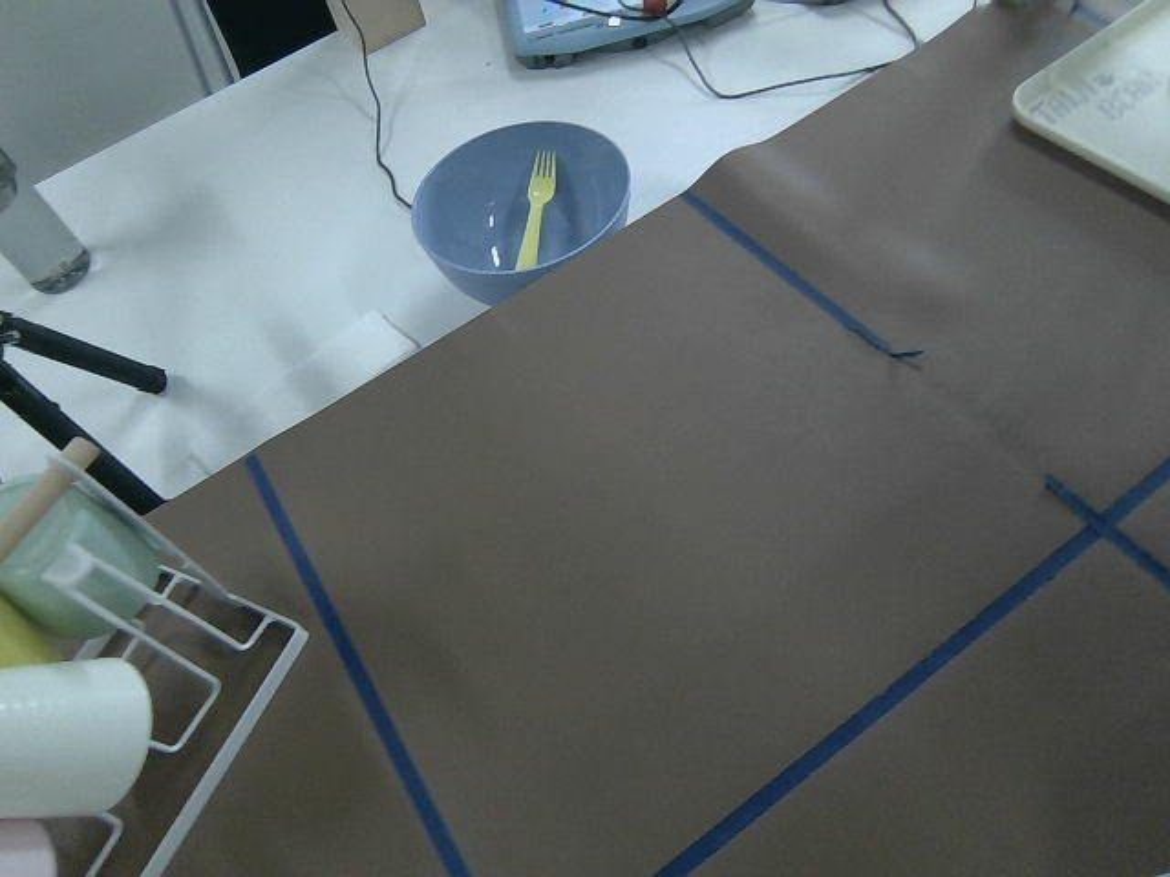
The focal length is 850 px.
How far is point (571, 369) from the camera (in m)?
0.614
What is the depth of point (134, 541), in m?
0.463
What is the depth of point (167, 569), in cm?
55.6
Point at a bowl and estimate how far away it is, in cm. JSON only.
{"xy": [468, 214], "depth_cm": 78.7}
